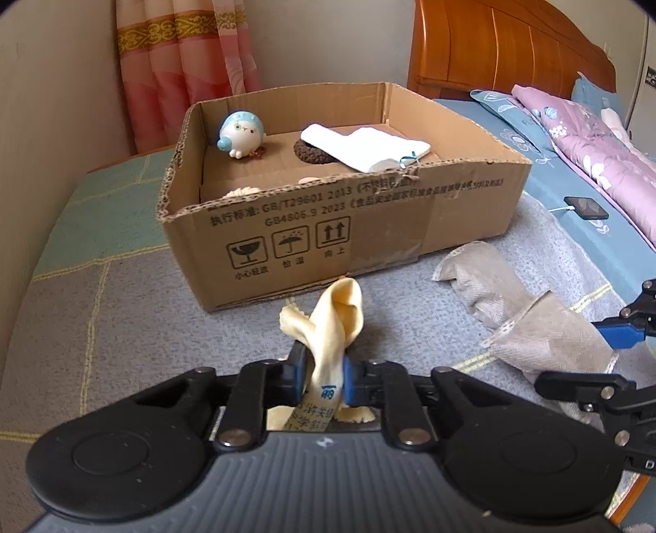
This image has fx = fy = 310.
Is the pale yellow cloth at pixel <334, 324> located more distant from the camera compared to the open brown cardboard box at pixel <340, 230>?
No.
Is the camera more than 0.69 meters away from pixel <384, 94>?
No.
What is the distance between the camera and pixel <468, 313>?
About 0.189 meters.
Which has more distance from the camera: pixel <425, 38> or pixel <138, 133>?
Pixel <425, 38>.
How far is pixel <194, 246> from where the picture was taken?
About 0.143 meters.
Which object, pixel <461, 324> or pixel <389, 397>, has more distance to the camera?
Pixel <461, 324>.
